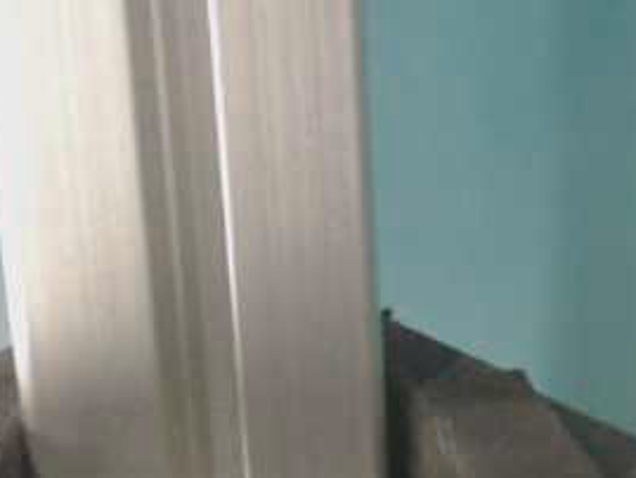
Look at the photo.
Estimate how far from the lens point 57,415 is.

about 12.0cm

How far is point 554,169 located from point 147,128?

about 39.6cm

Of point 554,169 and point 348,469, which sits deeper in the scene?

point 554,169

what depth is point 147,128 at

about 11.7cm

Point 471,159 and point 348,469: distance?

about 38.4cm

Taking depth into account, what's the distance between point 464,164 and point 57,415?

about 39.0cm

